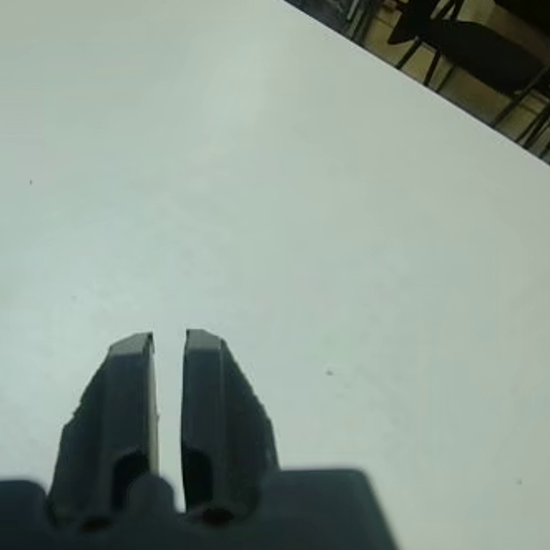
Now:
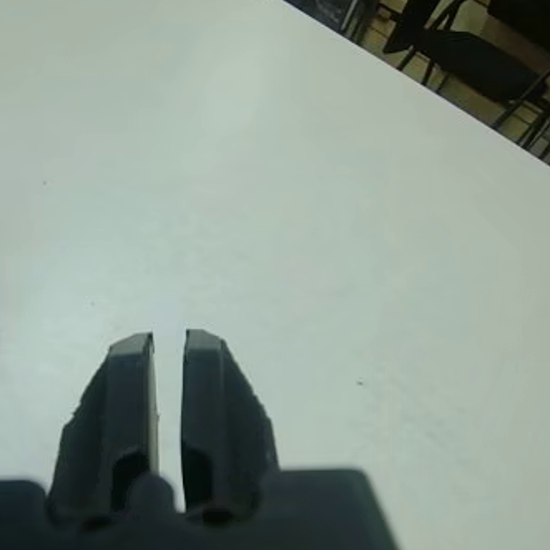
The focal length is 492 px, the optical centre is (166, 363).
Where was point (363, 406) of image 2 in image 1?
[339, 394]
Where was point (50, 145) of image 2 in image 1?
[39, 140]
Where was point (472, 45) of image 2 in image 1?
[478, 35]
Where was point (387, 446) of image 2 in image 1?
[363, 433]
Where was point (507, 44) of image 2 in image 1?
[514, 33]
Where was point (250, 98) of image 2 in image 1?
[240, 92]
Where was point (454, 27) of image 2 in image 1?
[460, 17]
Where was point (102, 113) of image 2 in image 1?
[91, 109]
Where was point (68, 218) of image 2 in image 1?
[55, 212]
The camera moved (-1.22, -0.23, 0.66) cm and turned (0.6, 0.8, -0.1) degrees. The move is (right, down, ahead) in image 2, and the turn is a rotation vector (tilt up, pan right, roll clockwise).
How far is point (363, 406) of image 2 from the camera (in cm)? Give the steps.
In image 1: (339, 394)
Lens distortion: small
Corrected for the turn = (339, 394) rotated by (-0.6, -0.8, 0.1) degrees = (331, 399)
Shift in x = 331 - 363 = -32 px
Pixels from centre = 331 - 166 = 165 px
Depth = (focal length × move right - pixels from centre × move ahead) / shift = (492 × (-1.22) - 165 × 0.66) / (-32) = (-600.24 - 108.9) / (-32) = -709.14 / (-32) = 22.2 cm
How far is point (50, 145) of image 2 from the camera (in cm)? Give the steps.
In image 1: (39, 140)
Lens distortion: small
Corrected for the turn = (39, 140) rotated by (-0.6, -0.8, 0.1) degrees = (33, 145)
Shift in x = 33 - 50 = -17 px
Pixels from centre = 33 - 166 = -133 px
Depth = (focal length × move right - pixels from centre × move ahead) / shift = (492 × (-1.22) - (-133) × 0.66) / (-17) = (-600.24 - (-87.78)) / (-17) = -512.46 / (-17) = 30.1 cm
